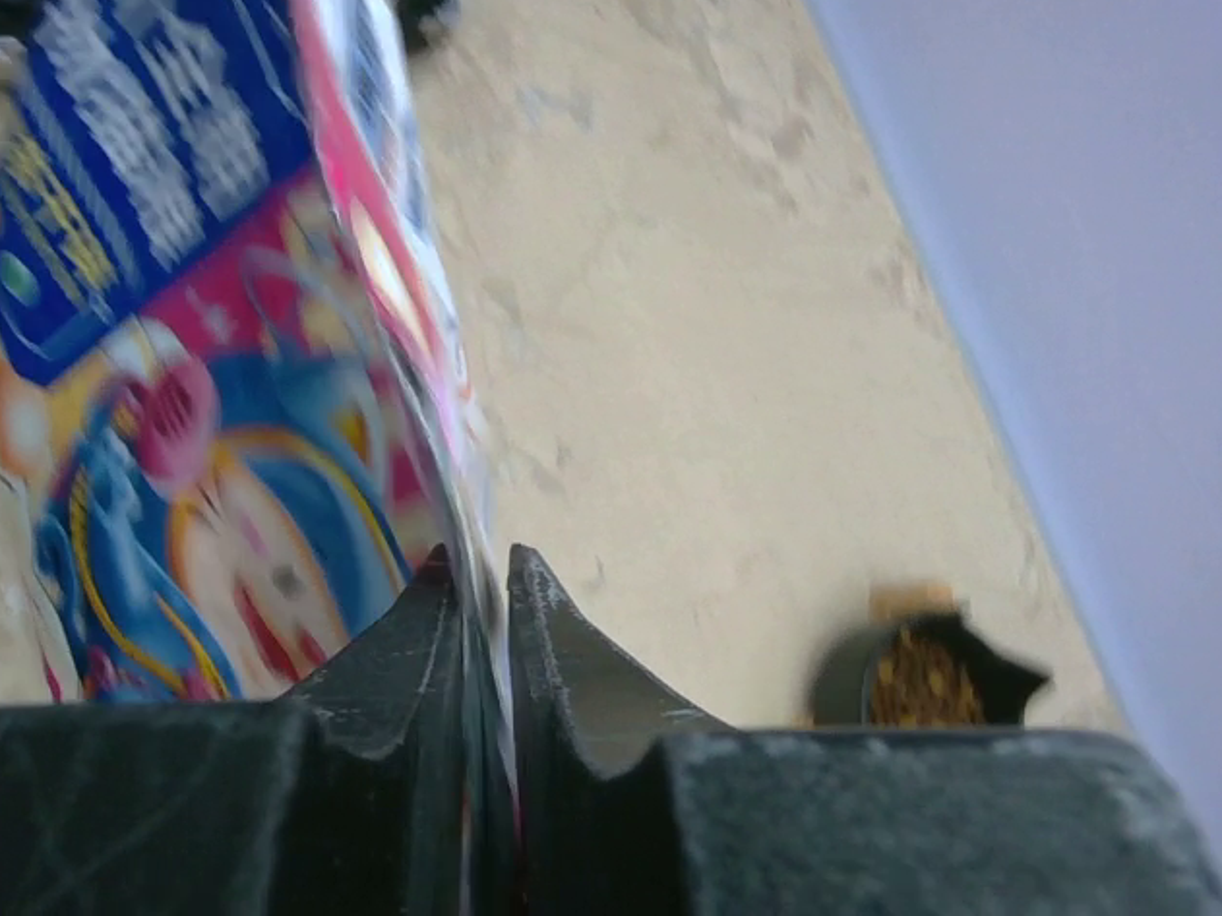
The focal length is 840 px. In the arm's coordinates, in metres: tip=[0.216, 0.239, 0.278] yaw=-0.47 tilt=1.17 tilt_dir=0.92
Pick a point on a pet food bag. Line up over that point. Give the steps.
Pet food bag: pixel (227, 392)
Going straight down, the gripper lands at: (261, 693)
Offset right in the picture ~ -0.045 m
Offset up in the picture ~ 0.052 m
Picture right, in the arm's axes = (cos(yaw), sin(yaw)) = (cos(-0.47), sin(-0.47)) = (0.892, -0.453)
Picture up, in the arm's axes = (-sin(yaw), cos(yaw)) = (0.453, 0.892)
Move = offset right * picture right + offset up * picture up = -0.045 * (0.892, -0.453) + 0.052 * (0.453, 0.892) = (-0.017, 0.067) m
Goal = tip + move = (0.216, 0.239) + (-0.017, 0.067) = (0.199, 0.306) m
Length of the move = sqrt((-0.017)**2 + 0.067**2) = 0.069 m
Lined up before the move (within 0.02 m)? 0.069 >= 0.02, so no
